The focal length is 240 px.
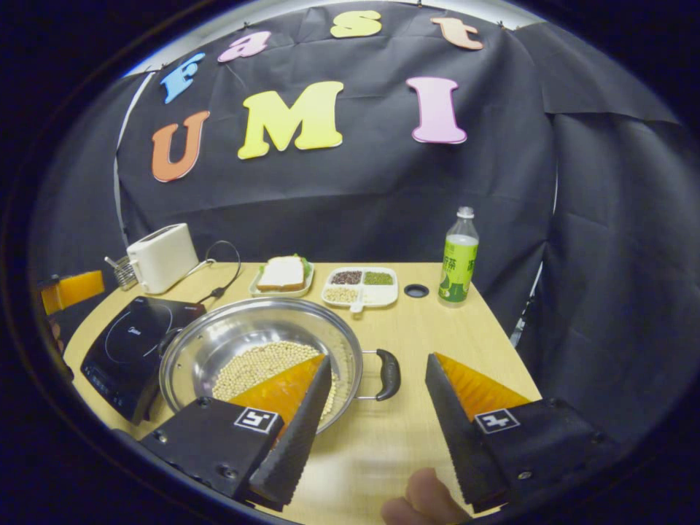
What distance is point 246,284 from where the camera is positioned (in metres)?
0.58

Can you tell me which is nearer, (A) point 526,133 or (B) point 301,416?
(B) point 301,416

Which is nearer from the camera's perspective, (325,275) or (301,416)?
(301,416)

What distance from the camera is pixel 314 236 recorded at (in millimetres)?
802

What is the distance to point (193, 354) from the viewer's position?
275 mm

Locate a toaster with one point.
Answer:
(161, 257)

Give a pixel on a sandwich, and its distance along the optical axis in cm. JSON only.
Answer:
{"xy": [282, 273], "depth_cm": 55.9}

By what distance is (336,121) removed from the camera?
0.65 m

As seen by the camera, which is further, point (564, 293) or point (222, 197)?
point (222, 197)

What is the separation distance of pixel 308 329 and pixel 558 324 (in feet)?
2.61

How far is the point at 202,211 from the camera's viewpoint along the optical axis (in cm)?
77.0

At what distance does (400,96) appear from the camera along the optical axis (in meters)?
0.60

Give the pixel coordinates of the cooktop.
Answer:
[127, 350]

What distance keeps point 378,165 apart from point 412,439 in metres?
0.78

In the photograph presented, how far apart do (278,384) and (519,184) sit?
0.92 metres

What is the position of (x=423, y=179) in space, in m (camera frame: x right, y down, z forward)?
(0.236, -0.313, 0.706)

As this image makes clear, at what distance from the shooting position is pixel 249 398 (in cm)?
8.6

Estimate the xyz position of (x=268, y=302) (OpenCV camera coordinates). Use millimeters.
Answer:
(-137, 75, 371)

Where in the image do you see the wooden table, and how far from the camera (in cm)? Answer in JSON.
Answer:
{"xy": [463, 343], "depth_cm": 33.7}

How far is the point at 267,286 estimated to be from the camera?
0.51 meters

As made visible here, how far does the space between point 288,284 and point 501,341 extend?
452 millimetres

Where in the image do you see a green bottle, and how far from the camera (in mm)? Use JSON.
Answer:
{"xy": [459, 259], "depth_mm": 382}
